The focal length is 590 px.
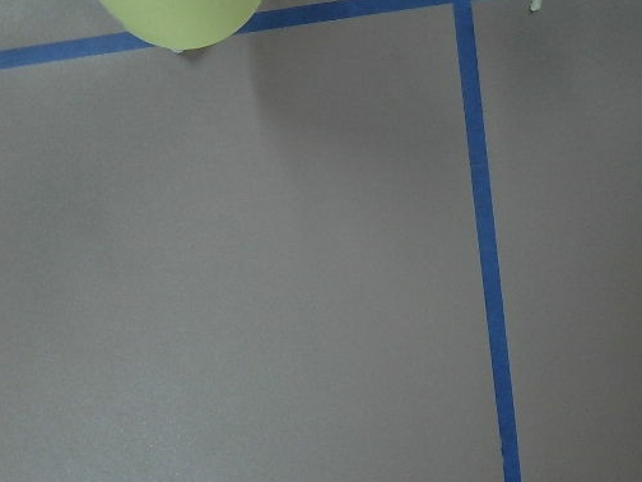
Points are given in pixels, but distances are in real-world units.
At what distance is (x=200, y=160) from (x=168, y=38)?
10.0 centimetres

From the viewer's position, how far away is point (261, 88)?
1.090 feet

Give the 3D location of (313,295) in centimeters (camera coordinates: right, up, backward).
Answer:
(-0.4, -3.1, -34.1)

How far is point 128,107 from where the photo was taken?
1.112ft

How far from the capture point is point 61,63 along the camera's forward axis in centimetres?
33.9

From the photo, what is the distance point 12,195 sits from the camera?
1.144 feet

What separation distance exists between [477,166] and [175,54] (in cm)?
17.9

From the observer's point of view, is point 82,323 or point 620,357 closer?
point 620,357

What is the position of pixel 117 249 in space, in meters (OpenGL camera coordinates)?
(-0.118, -0.005, -0.347)

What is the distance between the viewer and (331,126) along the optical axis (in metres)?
0.331

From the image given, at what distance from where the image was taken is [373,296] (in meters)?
0.339

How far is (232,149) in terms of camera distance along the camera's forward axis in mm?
337

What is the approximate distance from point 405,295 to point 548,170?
0.345 ft

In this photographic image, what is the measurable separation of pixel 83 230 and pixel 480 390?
248 mm

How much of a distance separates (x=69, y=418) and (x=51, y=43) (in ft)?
0.717

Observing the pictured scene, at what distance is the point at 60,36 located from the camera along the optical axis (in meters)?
0.338

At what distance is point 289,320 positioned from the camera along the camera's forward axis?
34.4cm

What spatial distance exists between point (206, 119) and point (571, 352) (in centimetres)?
24.5

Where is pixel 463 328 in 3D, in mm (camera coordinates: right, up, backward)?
(81, -50, -337)

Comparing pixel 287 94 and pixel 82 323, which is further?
pixel 82 323

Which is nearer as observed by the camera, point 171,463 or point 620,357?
point 620,357
